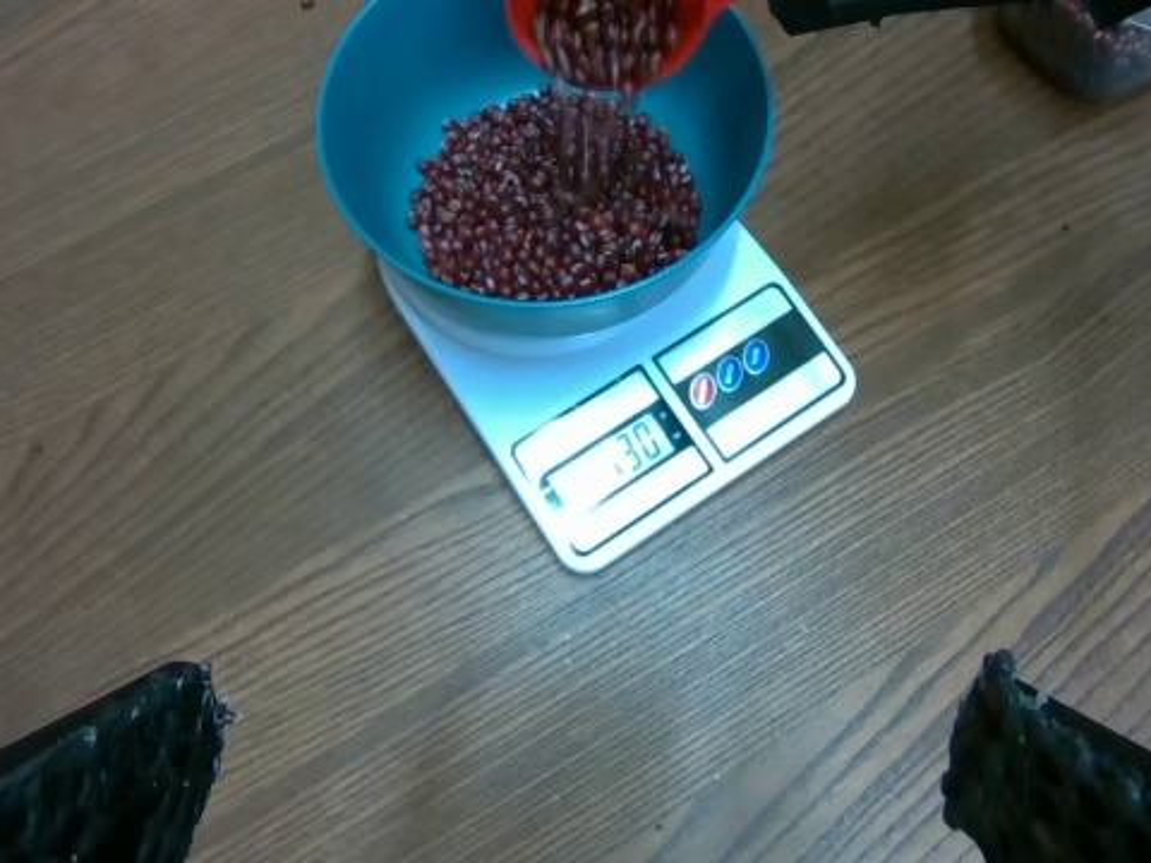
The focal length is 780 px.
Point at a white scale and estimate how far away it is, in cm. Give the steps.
Position in the image: (629, 415)
Edge pixels: (477, 426), (756, 243)
Span in the image = sqrt((756 - 477)**2 + (426 - 243)**2) = 334 px
True span ~ 15.0 cm
Depth = focal length * true span / span in the image = 780 * 15.0 / 334 = 35.0 cm
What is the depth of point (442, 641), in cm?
32.4
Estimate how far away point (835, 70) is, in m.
0.413
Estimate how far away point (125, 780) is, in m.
0.078
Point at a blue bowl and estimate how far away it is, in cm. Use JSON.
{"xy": [428, 63], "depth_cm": 32.3}
